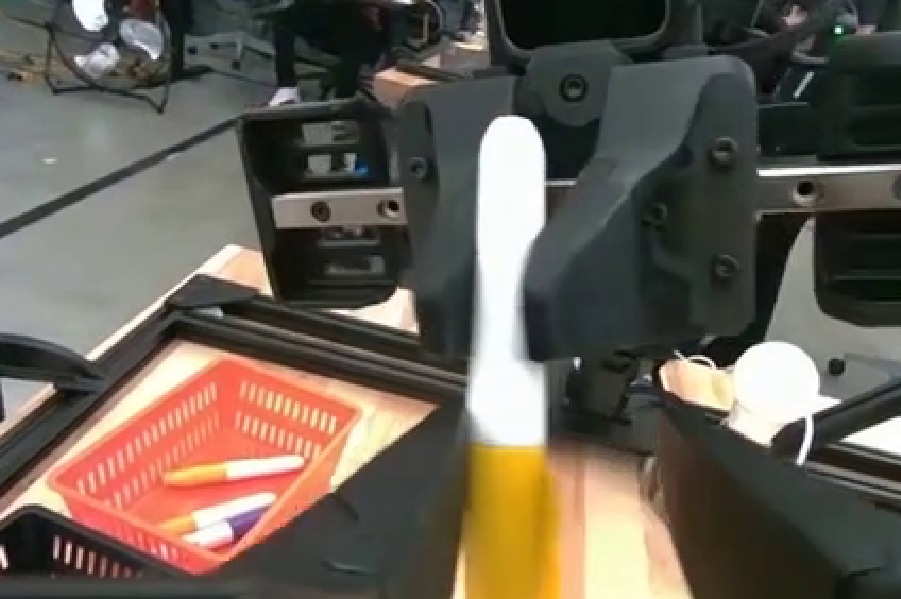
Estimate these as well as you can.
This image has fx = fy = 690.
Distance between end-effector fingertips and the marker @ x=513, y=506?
Around 0.016m to the marker @ x=513, y=506.
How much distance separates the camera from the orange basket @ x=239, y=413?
About 0.493m from the camera.
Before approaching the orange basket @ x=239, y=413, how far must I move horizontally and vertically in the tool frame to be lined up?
It's 0.203m left and 0.175m down in the gripper's frame.
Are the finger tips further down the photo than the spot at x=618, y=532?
No.
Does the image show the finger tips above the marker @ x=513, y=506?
Yes.
